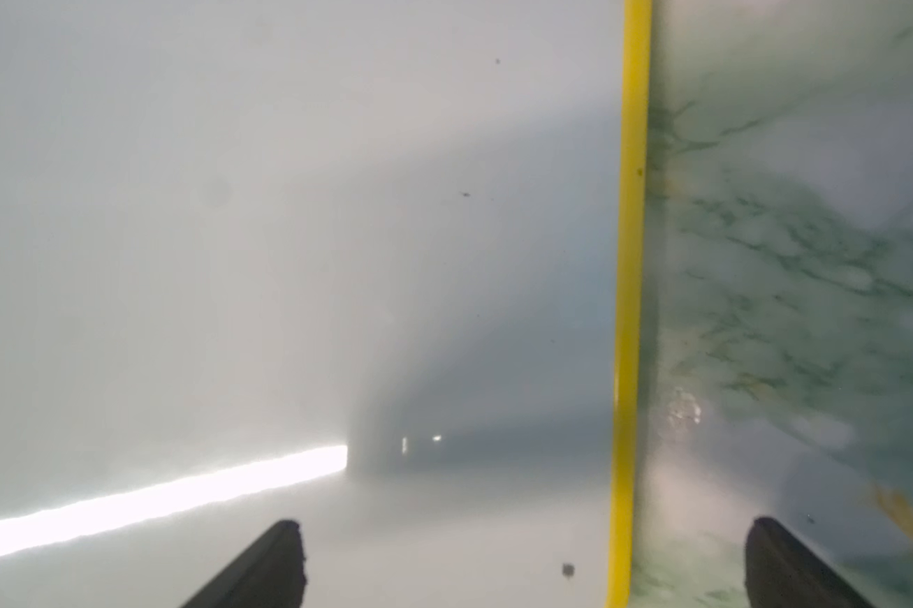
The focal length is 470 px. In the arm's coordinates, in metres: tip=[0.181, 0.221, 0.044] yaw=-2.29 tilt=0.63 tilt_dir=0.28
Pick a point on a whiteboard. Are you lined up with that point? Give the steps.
Whiteboard: pixel (231, 127)
Spot straight below the gripper: (579, 469)
Offset right in the image ≈ -0.073 m
Offset up in the image ≈ 0.081 m
Image right, in the arm's axes = (cos(yaw), sin(yaw)) = (cos(-2.29), sin(-2.29)) = (-0.659, -0.752)
Image up, in the arm's axes = (-sin(yaw), cos(yaw)) = (0.752, -0.659)
Move = offset right × image right + offset up × image up = -0.073 × (-0.659, -0.752) + 0.081 × (0.752, -0.659) = (0.109, 0.002) m
New position = tip + move = (0.181, 0.221) + (0.109, 0.002) = (0.290, 0.223) m
Length of the move = √(0.109² + 0.002²) = 0.109 m
Lined up (within 0.02 m)? 0.109 ≥ 0.02, so no
